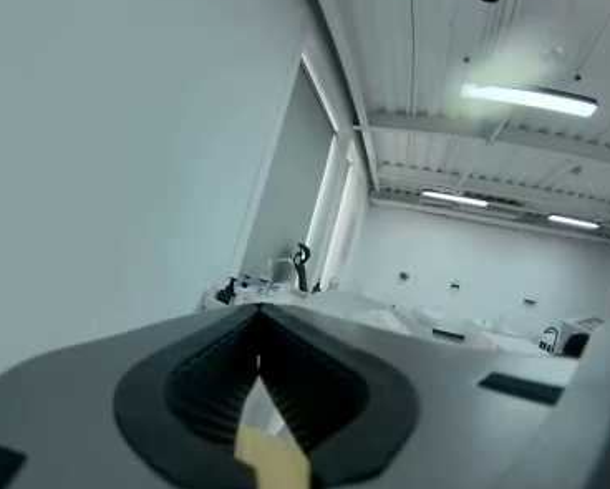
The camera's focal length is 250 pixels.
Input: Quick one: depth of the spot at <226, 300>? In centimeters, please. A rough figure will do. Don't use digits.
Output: one hundred nine centimetres
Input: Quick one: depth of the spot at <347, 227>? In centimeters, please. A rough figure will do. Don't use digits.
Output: three hundred eighty centimetres
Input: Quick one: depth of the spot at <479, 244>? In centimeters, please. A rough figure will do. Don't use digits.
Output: four hundred forty-eight centimetres
